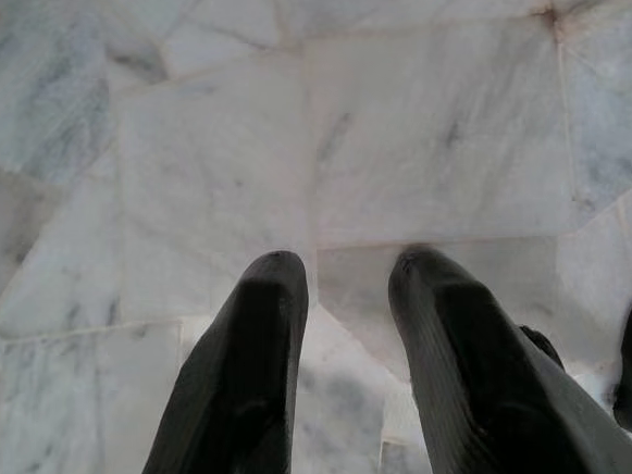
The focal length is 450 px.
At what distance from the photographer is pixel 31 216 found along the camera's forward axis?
32.07 inches

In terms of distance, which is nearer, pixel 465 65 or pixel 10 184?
pixel 465 65

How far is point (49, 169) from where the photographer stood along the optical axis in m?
0.807

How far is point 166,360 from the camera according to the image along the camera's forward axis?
75.5 cm

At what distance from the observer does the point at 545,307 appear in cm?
63.8

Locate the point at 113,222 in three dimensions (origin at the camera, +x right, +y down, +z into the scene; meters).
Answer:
(-0.351, -0.025, 0.770)

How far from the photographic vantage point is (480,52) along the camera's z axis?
2.151 ft

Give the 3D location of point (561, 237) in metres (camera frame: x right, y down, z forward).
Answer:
(0.354, 0.001, 0.635)

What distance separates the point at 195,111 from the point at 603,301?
0.686 meters

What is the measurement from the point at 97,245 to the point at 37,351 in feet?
0.764

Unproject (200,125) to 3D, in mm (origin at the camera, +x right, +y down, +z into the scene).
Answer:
(-189, -183, 726)

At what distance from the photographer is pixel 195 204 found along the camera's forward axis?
72.9 cm

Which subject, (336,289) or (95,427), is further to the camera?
(95,427)

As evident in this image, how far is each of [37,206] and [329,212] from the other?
21.52 inches

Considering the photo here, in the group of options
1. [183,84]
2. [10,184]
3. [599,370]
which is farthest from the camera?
[10,184]

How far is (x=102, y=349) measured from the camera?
2.564 feet

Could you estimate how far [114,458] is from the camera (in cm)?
78.4

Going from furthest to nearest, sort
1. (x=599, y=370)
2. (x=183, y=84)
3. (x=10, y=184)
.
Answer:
1. (x=10, y=184)
2. (x=183, y=84)
3. (x=599, y=370)

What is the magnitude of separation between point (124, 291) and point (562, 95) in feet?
2.509

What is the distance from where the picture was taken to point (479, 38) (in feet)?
2.153

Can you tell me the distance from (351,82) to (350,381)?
0.460 meters

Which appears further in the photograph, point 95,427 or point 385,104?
point 95,427

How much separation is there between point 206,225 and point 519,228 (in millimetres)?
483
